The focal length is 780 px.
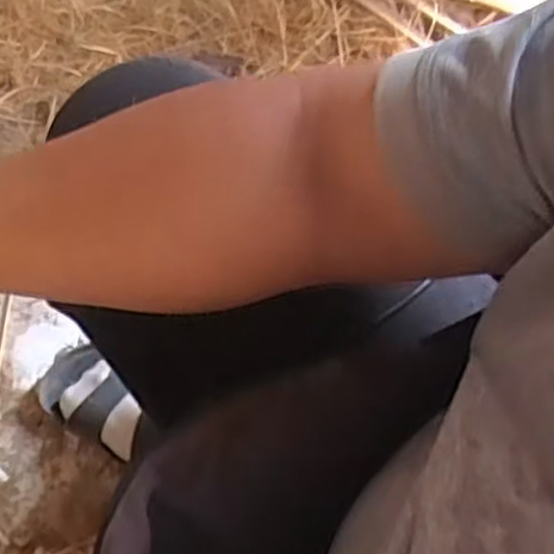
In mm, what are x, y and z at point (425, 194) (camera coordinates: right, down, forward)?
(58, -34, 323)

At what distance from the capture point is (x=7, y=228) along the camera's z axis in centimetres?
35.3

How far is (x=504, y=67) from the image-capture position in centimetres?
29.6

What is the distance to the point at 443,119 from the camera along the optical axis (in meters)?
0.31

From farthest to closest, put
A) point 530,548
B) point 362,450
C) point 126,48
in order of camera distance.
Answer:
point 126,48
point 362,450
point 530,548

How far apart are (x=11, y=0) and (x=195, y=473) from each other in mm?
750

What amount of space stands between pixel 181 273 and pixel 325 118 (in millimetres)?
99

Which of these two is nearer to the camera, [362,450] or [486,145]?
[486,145]

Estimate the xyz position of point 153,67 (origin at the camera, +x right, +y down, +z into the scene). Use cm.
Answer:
(-7.5, -12.7, 45.9)

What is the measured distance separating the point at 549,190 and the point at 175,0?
743mm

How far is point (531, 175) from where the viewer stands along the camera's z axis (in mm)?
288

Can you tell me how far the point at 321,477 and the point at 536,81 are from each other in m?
0.19

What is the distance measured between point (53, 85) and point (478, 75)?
0.68 m

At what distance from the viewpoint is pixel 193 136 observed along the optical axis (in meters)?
0.35

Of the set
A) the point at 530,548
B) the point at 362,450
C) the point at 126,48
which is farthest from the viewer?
the point at 126,48

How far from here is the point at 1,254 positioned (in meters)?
0.36

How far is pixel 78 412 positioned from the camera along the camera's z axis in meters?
0.75

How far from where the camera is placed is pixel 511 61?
0.29m

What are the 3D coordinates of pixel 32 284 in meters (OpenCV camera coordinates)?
(-0.120, 0.004, 0.376)

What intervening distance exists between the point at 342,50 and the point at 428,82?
26.97 inches

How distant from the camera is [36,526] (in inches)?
28.89

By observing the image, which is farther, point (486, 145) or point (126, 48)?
point (126, 48)
